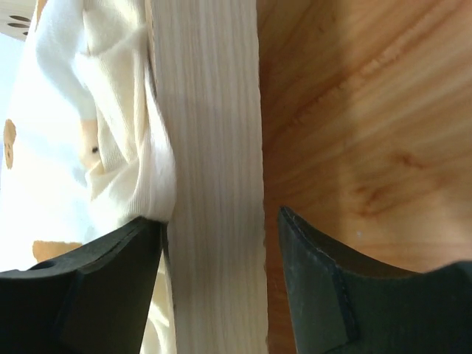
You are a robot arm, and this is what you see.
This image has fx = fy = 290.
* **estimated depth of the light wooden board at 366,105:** 17.4 cm.
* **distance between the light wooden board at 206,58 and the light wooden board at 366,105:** 10.5 cm.
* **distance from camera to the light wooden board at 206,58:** 12.8 cm.
